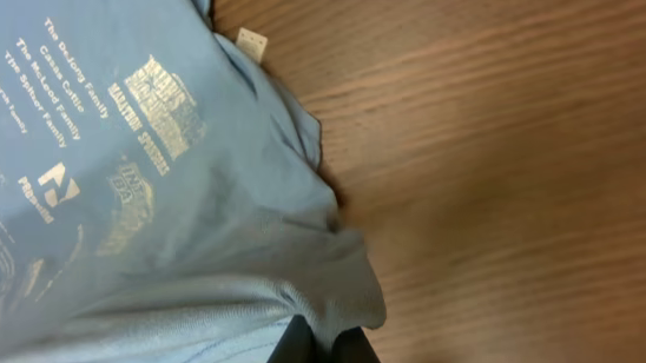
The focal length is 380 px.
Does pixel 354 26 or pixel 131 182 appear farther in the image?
pixel 131 182

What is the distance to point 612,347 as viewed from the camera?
29.2cm

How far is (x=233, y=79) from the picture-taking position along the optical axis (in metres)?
0.335

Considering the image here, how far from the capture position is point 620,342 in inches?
11.41

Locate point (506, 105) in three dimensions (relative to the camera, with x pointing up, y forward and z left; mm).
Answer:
(57, 287, -137)

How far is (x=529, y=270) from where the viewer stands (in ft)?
0.980

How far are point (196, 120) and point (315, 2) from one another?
0.146 metres

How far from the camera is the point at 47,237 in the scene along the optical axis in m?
0.410

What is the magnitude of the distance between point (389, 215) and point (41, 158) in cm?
36.2

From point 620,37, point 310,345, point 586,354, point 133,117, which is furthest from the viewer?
point 133,117

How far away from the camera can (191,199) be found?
1.178 feet

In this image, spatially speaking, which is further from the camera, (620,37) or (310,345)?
(620,37)

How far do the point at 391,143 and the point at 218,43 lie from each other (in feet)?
0.568

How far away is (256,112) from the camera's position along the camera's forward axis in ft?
1.094

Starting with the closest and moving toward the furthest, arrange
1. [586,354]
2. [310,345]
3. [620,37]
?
[310,345] → [620,37] → [586,354]

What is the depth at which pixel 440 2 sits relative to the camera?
0.288m

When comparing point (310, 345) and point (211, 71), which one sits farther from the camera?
point (211, 71)

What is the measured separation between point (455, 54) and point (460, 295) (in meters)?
0.192

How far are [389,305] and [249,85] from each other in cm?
22.7

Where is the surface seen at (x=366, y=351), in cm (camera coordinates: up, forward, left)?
(-3.1, 6.8, -0.8)

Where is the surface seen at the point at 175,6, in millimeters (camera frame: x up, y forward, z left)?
(154, 339, 131)

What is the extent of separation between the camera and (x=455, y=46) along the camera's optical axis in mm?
289

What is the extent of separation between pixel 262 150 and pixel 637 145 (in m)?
0.285
